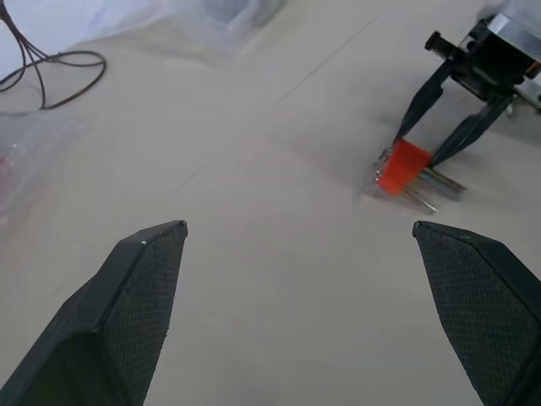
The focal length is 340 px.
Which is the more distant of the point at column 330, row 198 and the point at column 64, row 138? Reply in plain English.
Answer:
Depth comparison of the point at column 330, row 198 and the point at column 64, row 138: the farther is the point at column 64, row 138.
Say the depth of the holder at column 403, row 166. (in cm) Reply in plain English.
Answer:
The camera sees the holder at column 403, row 166 at a depth of 25.5 cm.
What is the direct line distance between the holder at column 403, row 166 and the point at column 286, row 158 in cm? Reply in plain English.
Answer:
As the crow flies, the holder at column 403, row 166 to the point at column 286, row 158 is 9.6 cm.
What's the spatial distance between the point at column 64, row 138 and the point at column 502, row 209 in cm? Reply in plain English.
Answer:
The point at column 64, row 138 and the point at column 502, row 209 sit about 41.4 cm from each other.
